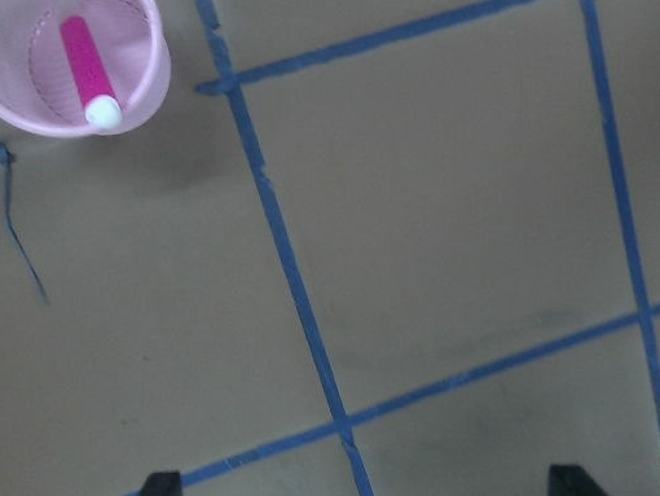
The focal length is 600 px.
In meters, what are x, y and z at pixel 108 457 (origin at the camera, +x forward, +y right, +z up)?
(0.400, -0.150, -0.142)

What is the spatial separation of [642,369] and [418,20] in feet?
1.007

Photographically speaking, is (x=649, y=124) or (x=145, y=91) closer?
(x=145, y=91)

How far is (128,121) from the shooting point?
0.344 metres

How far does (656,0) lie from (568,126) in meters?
0.100

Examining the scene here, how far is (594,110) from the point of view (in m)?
0.417

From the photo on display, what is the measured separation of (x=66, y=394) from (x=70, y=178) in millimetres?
141

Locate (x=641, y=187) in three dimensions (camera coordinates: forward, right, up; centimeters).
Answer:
(43.3, 22.1, 4.3)

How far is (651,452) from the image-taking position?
1.555 ft

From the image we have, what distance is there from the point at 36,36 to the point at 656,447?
52.3 cm

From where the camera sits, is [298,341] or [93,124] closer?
[93,124]

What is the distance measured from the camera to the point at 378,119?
39.3 centimetres

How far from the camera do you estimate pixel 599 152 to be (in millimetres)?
423

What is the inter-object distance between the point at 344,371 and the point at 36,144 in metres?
0.245

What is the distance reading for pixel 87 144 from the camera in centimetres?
36.5

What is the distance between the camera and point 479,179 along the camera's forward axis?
1.350 feet

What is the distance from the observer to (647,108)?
42.3 cm

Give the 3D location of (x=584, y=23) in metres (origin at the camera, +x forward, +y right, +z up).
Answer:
(0.405, 0.168, 0.148)

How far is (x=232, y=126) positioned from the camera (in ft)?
1.241

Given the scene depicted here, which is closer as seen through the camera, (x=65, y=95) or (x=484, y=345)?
(x=65, y=95)

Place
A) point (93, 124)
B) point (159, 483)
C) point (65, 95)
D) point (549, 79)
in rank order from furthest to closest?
point (549, 79) → point (65, 95) → point (93, 124) → point (159, 483)

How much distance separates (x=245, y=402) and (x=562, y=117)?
0.290 m

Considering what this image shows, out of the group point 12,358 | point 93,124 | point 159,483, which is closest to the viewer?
point 159,483
